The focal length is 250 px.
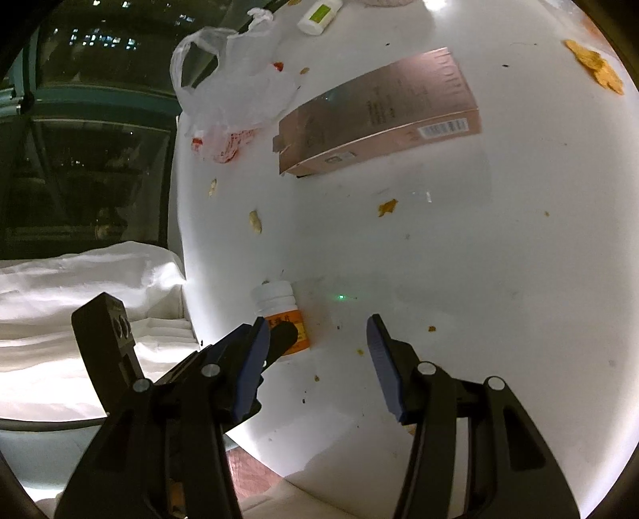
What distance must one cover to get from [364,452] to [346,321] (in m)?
0.137

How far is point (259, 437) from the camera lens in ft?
0.997

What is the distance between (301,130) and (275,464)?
17.18 inches

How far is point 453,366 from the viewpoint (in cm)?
13.6

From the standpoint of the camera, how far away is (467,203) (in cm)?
12.9

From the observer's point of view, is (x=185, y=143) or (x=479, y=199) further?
(x=185, y=143)

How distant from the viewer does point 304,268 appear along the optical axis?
0.735 feet

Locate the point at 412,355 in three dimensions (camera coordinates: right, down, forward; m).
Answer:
(0.037, 0.035, 0.085)

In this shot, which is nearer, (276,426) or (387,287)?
(387,287)

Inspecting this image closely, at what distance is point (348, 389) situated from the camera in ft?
0.640

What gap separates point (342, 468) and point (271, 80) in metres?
0.428

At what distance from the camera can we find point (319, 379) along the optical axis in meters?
0.217

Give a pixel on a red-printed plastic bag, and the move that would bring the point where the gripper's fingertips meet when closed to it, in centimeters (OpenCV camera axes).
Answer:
(231, 92), offset (-8.4, -20.4, 5.7)

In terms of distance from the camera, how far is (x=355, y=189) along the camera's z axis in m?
0.184

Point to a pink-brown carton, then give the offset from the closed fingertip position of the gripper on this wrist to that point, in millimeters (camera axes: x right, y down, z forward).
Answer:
[380, 116], offset (40, -132, 5)

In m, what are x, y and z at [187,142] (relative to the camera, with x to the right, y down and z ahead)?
(-0.302, -0.283, 0.465)

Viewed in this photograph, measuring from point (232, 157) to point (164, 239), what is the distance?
1.212 ft

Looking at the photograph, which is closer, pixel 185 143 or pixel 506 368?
pixel 506 368

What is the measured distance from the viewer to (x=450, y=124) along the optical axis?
0.114 metres
